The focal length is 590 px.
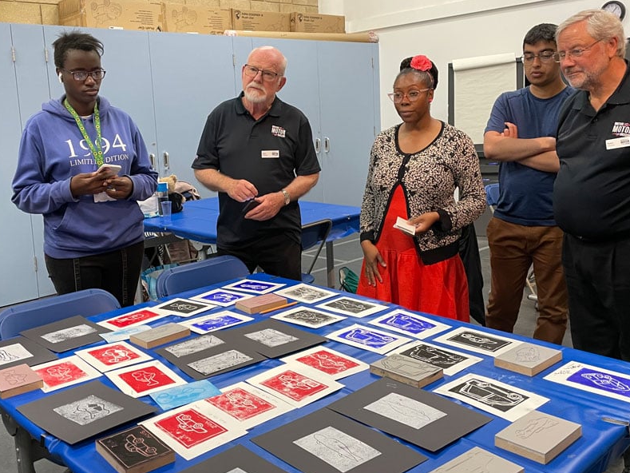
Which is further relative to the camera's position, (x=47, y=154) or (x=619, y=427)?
(x=47, y=154)

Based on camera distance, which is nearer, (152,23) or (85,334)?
(85,334)

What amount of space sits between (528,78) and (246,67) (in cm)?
134

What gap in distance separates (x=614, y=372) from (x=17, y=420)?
1.36 m

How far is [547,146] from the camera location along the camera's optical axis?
8.75 feet

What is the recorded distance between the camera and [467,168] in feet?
7.99

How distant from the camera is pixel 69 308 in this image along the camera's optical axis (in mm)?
2017

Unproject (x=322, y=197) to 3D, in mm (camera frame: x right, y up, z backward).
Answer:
(80, 462, -6932)

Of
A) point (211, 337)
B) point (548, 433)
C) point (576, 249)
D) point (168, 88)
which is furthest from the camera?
point (168, 88)

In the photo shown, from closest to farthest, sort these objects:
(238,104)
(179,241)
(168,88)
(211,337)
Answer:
(211,337) < (238,104) < (179,241) < (168,88)

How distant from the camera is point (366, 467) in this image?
1.06 meters

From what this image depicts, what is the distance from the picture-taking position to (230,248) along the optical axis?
2.72 meters

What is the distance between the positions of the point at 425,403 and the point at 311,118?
5723 mm

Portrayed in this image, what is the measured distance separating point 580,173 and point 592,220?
17cm

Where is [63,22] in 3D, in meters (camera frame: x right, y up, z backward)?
(-2.39, 2.03, -5.35)

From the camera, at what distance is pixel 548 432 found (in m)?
1.14

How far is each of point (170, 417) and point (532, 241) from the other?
208 centimetres

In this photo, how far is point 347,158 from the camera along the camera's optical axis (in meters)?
7.25

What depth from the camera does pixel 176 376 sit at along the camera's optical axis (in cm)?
144

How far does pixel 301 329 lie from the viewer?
68.6 inches

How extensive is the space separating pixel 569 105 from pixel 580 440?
152 cm

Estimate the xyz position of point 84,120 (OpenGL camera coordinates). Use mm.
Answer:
(-975, 491, -2400)

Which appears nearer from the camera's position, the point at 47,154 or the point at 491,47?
the point at 47,154
